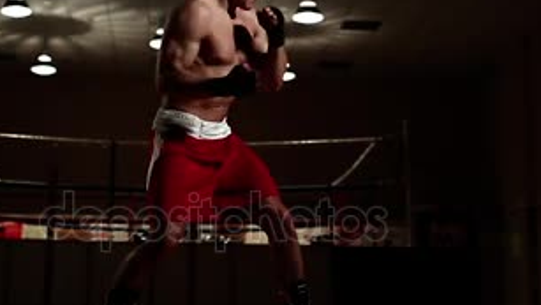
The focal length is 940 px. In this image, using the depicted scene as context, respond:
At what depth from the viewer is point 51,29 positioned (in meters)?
10.3

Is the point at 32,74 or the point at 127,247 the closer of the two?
the point at 127,247

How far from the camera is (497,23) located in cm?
1019

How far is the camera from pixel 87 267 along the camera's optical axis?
5.43 metres

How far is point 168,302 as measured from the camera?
5.49 m

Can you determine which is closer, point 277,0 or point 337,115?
point 277,0

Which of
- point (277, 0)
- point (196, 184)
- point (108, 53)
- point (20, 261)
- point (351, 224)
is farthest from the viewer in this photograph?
point (108, 53)

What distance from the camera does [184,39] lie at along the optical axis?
2.96 meters

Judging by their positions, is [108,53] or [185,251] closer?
[185,251]

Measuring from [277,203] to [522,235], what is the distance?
8.44 meters

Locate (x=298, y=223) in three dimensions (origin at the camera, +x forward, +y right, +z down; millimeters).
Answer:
(5280, 156, 393)

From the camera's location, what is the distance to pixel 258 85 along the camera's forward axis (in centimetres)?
301

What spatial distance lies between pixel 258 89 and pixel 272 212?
407mm

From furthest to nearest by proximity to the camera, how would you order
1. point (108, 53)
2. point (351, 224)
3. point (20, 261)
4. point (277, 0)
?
point (108, 53), point (277, 0), point (351, 224), point (20, 261)

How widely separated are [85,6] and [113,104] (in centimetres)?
301

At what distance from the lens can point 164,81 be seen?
2.98 m

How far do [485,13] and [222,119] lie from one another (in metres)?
7.27

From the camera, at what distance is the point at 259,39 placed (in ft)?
10.4

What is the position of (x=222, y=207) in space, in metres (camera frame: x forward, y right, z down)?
(3.06, -0.16, 0.18)

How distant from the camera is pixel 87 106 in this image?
12.3m

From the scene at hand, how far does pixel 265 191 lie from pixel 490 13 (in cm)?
730

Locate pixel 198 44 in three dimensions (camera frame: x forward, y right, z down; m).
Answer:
(2.97, -0.23, -0.34)

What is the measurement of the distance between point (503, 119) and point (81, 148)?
533 centimetres
